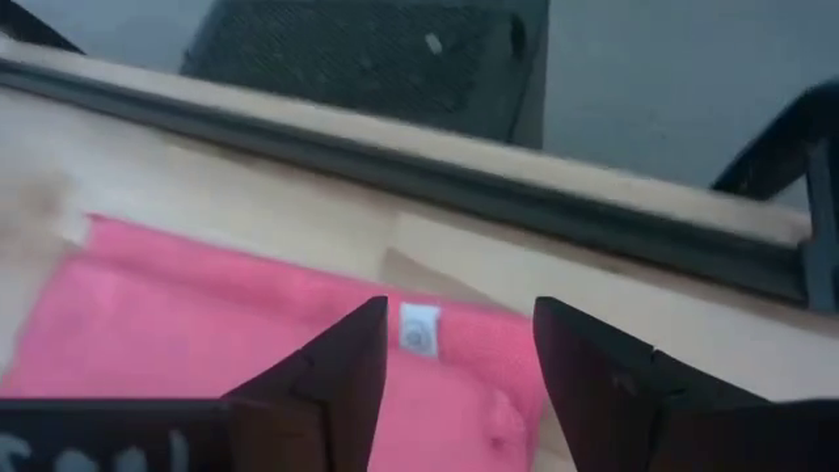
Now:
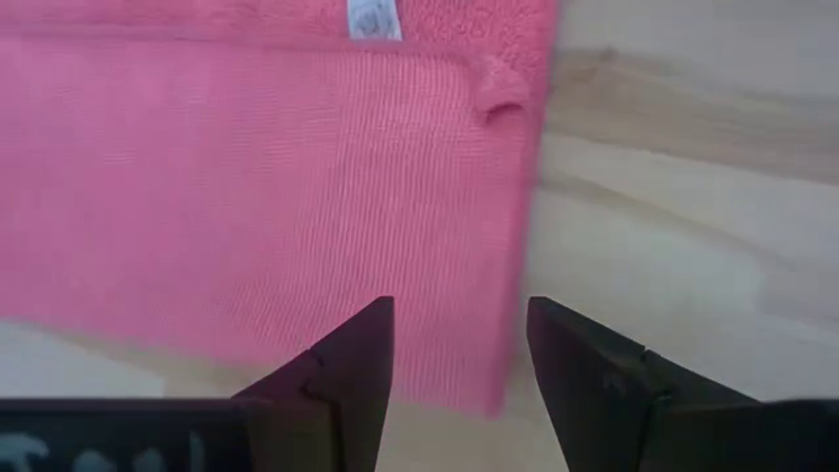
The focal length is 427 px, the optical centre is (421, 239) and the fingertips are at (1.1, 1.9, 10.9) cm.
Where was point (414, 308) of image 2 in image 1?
out of view
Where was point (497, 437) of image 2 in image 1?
out of view
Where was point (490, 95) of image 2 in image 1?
[497, 425]
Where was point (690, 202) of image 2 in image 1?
out of view
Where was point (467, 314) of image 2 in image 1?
out of view
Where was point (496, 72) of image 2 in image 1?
[503, 406]
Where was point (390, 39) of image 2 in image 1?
[427, 352]
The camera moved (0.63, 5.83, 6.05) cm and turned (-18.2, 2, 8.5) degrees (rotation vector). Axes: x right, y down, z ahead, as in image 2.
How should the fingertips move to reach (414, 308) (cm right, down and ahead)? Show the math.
Match in image 1: out of view, so can't triangulate
Estimated depth ≈ 16.0 cm
Right of the camera = (x - centre x) · depth / focal length = (414 - 421) · 16.0 / 427 = -0.3 cm
Down from the camera = (y - centre y) · depth / focal length = (308 - 239) · 16.0 / 427 = 2.6 cm
Offset = (right, down, depth) - fingertips = (-0.3, 2.6, 16.0) - (1.1, 1.9, 10.9) = (-1.4, 0.7, 5.1) cm
If I closed now, would that point be between the fingertips? no
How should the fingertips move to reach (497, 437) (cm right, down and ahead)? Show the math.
Match in image 1: out of view, so can't triangulate
Estimated depth ≈ 15.4 cm
Right of the camera = (x - centre x) · depth / focal length = (497 - 421) · 15.4 / 427 = 2.7 cm
Down from the camera = (y - centre y) · depth / focal length = (437 - 239) · 15.4 / 427 = 7.1 cm
Offset = (right, down, depth) - fingertips = (2.7, 7.1, 15.4) - (1.1, 1.9, 10.9) = (1.6, 5.2, 4.5) cm
If I closed now, would that point be between the fingertips? no
